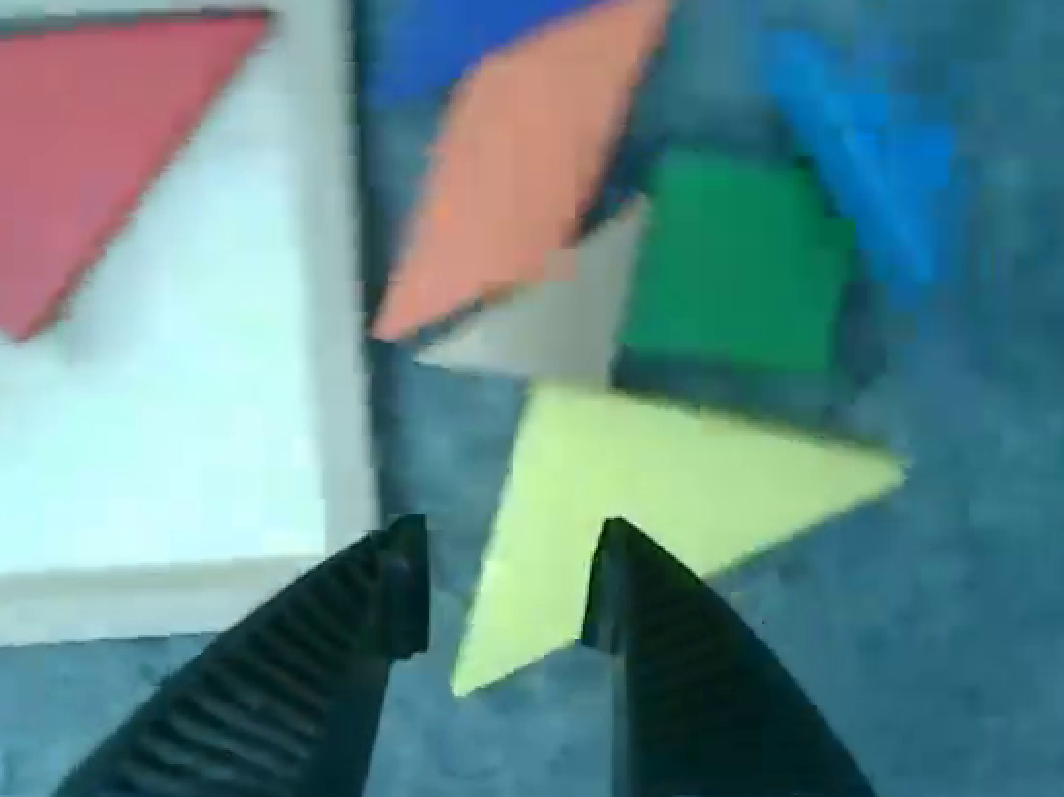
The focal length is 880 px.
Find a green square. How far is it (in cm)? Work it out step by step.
Pixel: (743, 273)
Endpoints: (641, 247), (847, 277)
Span in pixels = √((847 − 641)² + (277 − 247)²) = 208 px
Real span ≈ 3.6 cm
Distance from the camera = focal length × real span / span in pixels = 880 × 3.6 / 208 = 15.2 cm
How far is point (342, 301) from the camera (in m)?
0.149
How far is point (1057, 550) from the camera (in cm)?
17.1
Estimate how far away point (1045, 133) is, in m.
0.147
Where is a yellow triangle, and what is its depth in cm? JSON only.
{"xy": [722, 488], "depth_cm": 15.6}
